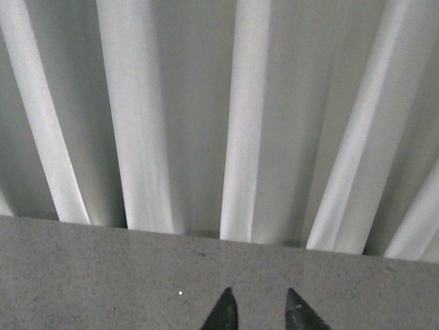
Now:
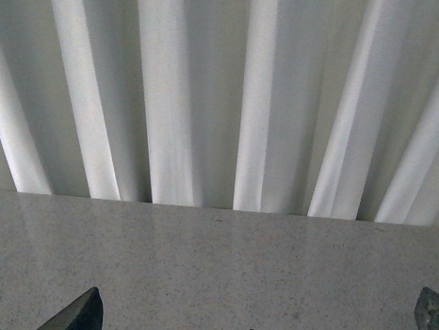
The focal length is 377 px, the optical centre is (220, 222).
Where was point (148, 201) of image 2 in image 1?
[123, 227]
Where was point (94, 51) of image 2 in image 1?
[45, 56]
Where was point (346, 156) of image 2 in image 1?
[353, 185]
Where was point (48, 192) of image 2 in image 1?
[9, 214]
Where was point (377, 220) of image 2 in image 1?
[387, 255]
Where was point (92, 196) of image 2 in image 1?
[59, 220]
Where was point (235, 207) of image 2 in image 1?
[223, 237]
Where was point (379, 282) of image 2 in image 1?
out of view
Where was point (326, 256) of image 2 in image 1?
[325, 308]
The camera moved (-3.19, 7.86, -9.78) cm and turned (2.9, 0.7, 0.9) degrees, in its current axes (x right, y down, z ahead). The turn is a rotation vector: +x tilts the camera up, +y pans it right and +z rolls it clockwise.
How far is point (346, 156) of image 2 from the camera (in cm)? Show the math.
In image 1: (353, 185)
Lens distortion: small
Without the rotation = (353, 185) rotated by (-2.9, -0.7, -0.9) degrees = (347, 202)
Shift in y = 202 − 156 = 46 px
Pixels from centre = 202 − 222 = -20 px
Depth = (focal length × move down − pixels from centre × move ahead) / shift = (377 × 7.86 − (-20) × (-9.78)) / 46 = (2963.22 − 195.6) / 46 = 2767.62 / 46 = 60.2 cm
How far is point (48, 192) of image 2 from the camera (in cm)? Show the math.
In image 1: (9, 214)
Lens distortion: small
Without the rotation = (9, 214) rotated by (-2.9, -0.7, -0.9) degrees = (3, 236)
Shift in x = 3 − 48 = -45 px
Pixels from centre = 3 − 220 = -217 px
Depth = (focal length × move right − pixels from centre × move ahead) / shift = (377 × (-3.19) − (-217) × (-9.78)) / (-45) = (-1202.63 − 2122.26) / (-45) = -3324.89 / (-45) = 73.9 cm
